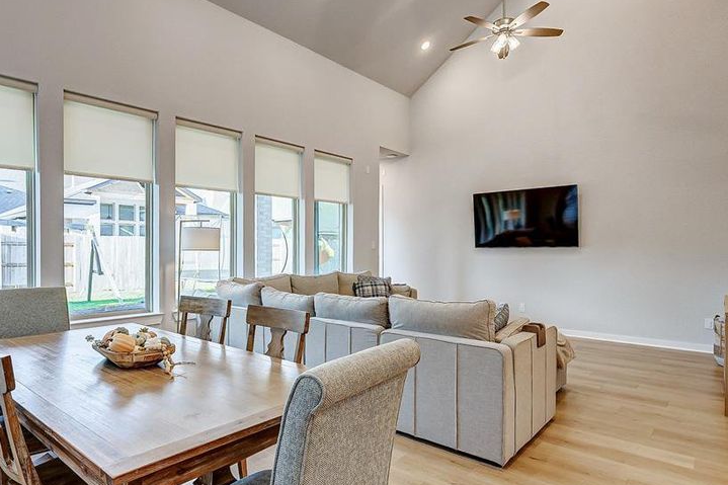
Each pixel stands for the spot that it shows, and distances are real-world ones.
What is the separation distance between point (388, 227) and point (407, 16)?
342 cm

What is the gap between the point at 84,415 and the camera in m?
1.29

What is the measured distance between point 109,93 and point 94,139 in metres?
0.44

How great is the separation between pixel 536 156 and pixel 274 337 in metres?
5.52

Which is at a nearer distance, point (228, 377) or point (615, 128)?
point (228, 377)

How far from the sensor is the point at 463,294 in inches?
286

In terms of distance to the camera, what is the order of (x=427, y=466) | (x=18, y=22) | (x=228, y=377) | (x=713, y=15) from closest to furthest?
1. (x=228, y=377)
2. (x=427, y=466)
3. (x=18, y=22)
4. (x=713, y=15)

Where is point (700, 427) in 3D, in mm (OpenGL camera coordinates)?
(2320, -1289, -3117)

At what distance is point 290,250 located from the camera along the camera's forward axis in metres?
6.00

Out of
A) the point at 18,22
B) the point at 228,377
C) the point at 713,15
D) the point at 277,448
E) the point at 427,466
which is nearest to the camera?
the point at 277,448

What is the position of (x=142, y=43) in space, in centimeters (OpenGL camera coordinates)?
(-215, 192, -428)

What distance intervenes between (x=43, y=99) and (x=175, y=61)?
1.38 m

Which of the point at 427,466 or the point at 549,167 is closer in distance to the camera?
the point at 427,466

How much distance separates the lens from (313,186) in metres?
6.23

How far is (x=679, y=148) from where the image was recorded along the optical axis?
5518 millimetres

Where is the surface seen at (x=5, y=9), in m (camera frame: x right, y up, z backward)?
(-2.82, 1.82, -3.43)

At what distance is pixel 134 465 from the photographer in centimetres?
101

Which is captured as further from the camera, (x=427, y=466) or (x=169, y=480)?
(x=427, y=466)

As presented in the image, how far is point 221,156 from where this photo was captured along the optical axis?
16.6 feet

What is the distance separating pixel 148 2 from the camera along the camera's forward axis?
4336mm

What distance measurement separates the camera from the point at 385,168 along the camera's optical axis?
827cm

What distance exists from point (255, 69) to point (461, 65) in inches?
140

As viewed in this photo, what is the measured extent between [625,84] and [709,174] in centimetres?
149
